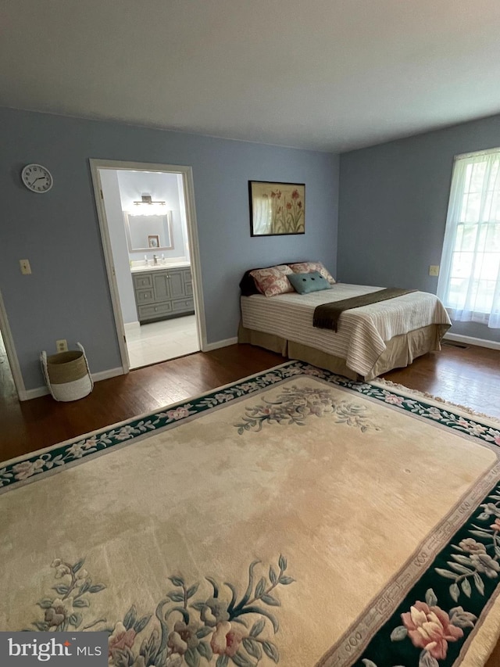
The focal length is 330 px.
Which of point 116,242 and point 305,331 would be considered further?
point 116,242

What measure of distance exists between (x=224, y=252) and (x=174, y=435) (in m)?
2.35

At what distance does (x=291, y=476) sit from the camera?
76.3 inches

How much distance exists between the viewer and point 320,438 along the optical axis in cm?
227

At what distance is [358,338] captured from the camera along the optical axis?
9.66 ft

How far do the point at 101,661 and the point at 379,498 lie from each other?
53.6 inches

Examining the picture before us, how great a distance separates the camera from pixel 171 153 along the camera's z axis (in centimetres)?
339

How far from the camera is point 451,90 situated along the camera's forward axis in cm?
260

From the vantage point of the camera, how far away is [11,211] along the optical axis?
8.85ft

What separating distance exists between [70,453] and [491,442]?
2765 millimetres

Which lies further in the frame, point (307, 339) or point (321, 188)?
point (321, 188)

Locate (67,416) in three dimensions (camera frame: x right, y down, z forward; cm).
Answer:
(-150, 68, 274)

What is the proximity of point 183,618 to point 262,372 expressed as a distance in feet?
7.42

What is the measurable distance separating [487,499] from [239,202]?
359cm

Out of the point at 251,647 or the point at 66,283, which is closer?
the point at 251,647

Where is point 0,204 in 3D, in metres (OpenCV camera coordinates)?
(-1.98, -1.02, 2.65)

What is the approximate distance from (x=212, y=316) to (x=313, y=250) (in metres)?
1.94

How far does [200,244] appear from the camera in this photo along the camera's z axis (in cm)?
378

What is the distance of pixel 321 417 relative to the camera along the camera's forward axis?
2.51 meters

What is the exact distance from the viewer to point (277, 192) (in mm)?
4297

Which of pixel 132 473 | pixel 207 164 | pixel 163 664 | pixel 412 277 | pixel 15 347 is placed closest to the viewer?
pixel 163 664

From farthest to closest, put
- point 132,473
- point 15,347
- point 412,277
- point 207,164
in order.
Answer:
1. point 412,277
2. point 207,164
3. point 15,347
4. point 132,473

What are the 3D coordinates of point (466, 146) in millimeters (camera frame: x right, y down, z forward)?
(2299, -1987, 3551)
